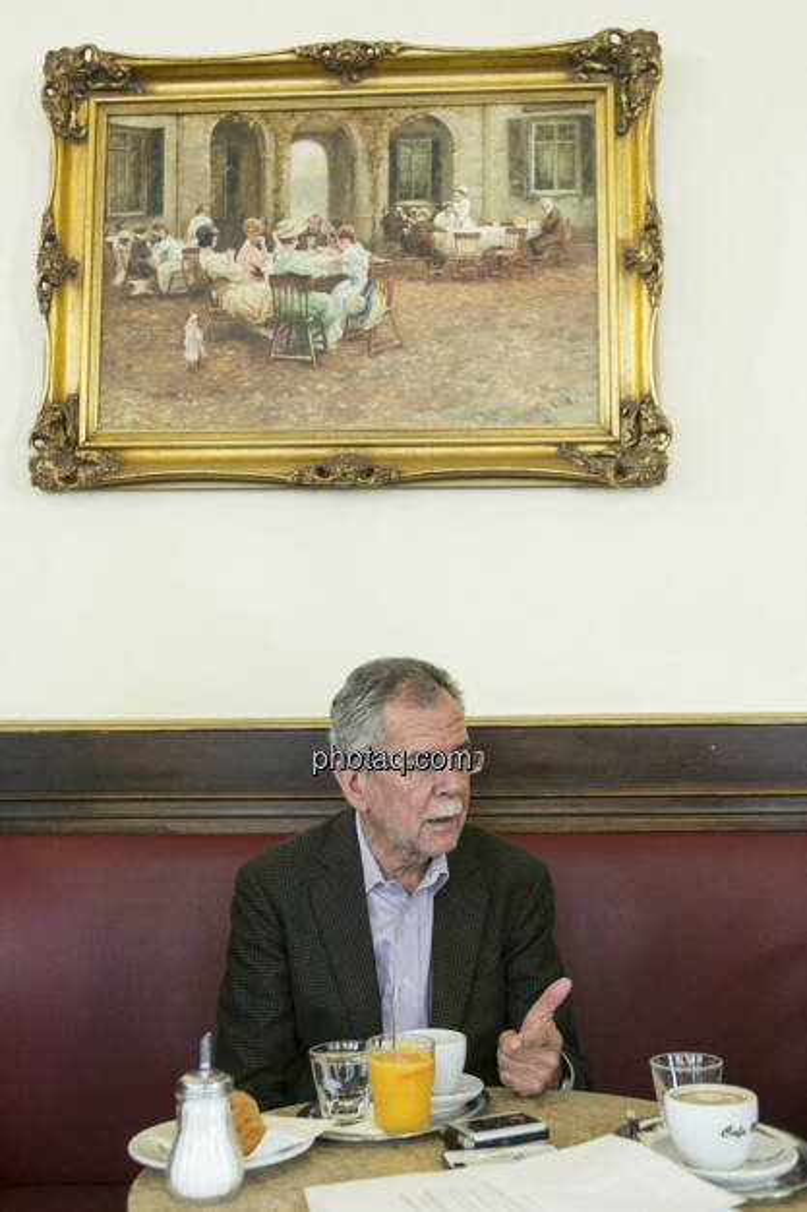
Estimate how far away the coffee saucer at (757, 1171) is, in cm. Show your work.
Opposite edges: (641, 1140), (802, 1143)
True span across the view ~ 18.2 cm
Span in the image = sqrt((802 - 641)**2 + (1143 - 1140)**2) = 161 px
Focal length ~ 1220 px
Distance = focal length * true span / span in the image = 1220 * 18.2 / 161 = 137.9 cm
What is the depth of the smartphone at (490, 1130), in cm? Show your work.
Opposite edges: (443, 1138), (548, 1126)
True span across the view ~ 12.7 cm
Span in the image = sqrt((548 - 443)**2 + (1138 - 1126)**2) = 106 px
Distance = focal length * true span / span in the image = 1220 * 12.7 / 106 = 146.2 cm
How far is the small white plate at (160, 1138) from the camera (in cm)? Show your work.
Opposite edges: (126, 1150), (316, 1140)
True span across the view ~ 22.5 cm
Span in the image = sqrt((316 - 126)**2 + (1150 - 1140)**2) = 190 px
Distance = focal length * true span / span in the image = 1220 * 22.5 / 190 = 144.5 cm
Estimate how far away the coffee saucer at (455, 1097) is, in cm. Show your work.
Opposite edges: (431, 1112), (483, 1084)
True span across the view ~ 7.9 cm
Span in the image = sqrt((483 - 431)**2 + (1112 - 1084)**2) = 59 px
Distance = focal length * true span / span in the image = 1220 * 7.9 / 59 = 163.4 cm
